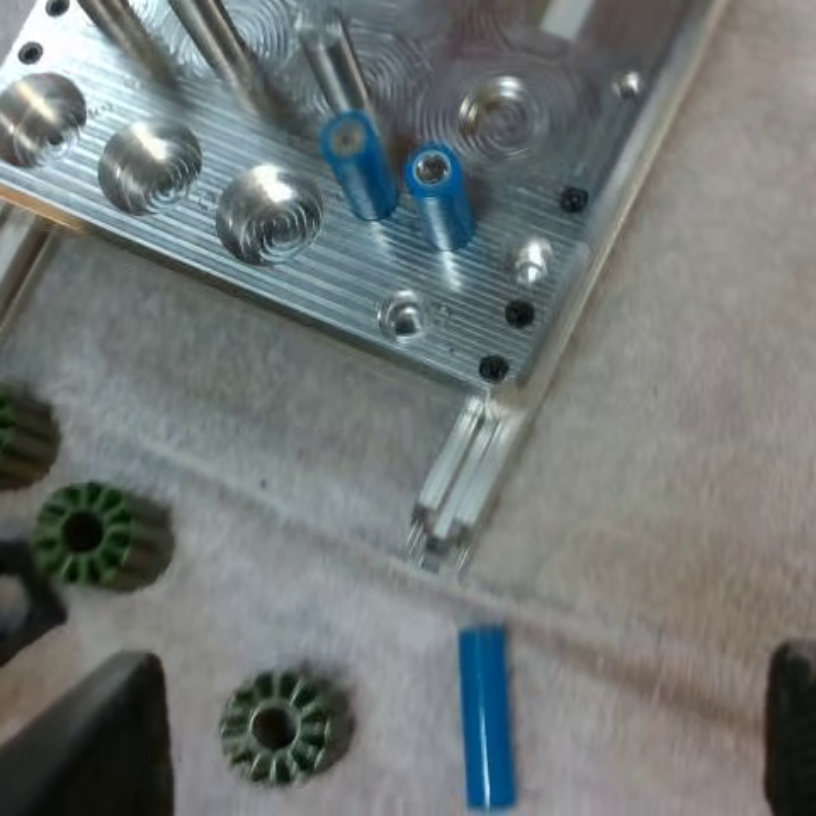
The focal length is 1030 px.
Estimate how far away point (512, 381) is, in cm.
35.8
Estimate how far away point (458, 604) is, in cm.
40.1
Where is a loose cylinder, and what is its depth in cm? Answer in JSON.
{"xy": [485, 713], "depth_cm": 37.9}
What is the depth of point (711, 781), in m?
0.375
